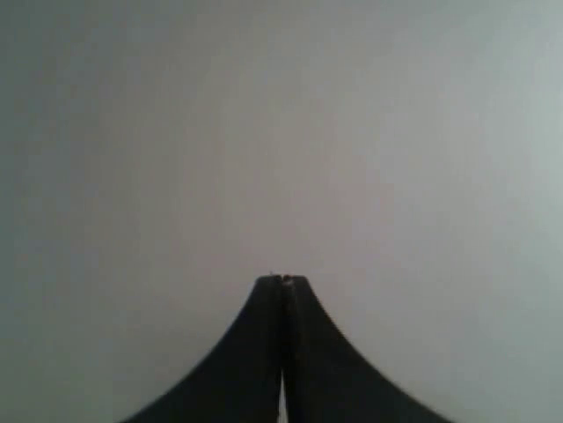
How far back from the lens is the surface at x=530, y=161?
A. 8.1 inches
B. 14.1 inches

B

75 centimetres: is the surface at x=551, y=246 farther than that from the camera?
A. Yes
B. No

B

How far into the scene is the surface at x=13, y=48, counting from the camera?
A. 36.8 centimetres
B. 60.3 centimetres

A

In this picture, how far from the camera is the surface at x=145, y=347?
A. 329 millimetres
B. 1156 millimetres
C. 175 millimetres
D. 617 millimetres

A

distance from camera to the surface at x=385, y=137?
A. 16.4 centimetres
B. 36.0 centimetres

B

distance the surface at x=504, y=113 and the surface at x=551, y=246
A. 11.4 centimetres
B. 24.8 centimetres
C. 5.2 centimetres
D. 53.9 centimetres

A

